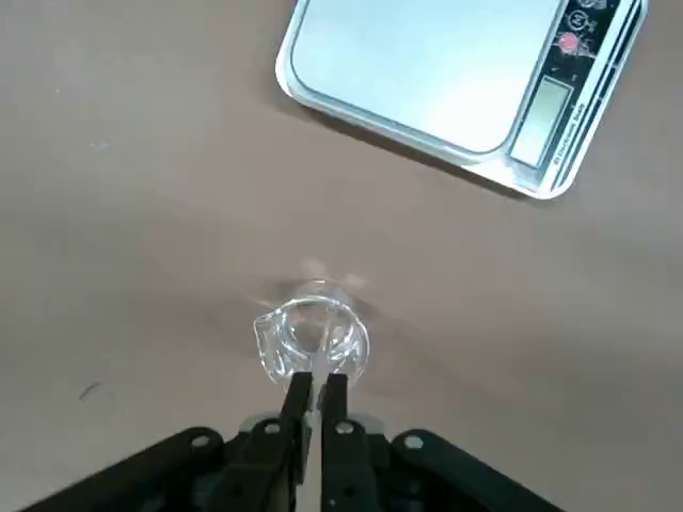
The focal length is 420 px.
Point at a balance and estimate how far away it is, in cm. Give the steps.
Pixel: (459, 75)
Edge pixels: (295, 99), (609, 99)
Size in pixels = 609 - 295 = 314 px
Physical size ~ 20.1 cm
Distance from the camera = focal length * physical size / size in pixels = 420 * 20.1 / 314 = 26.9 cm
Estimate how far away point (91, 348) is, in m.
0.294
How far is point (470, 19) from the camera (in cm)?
24.2
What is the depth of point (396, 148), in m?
0.282
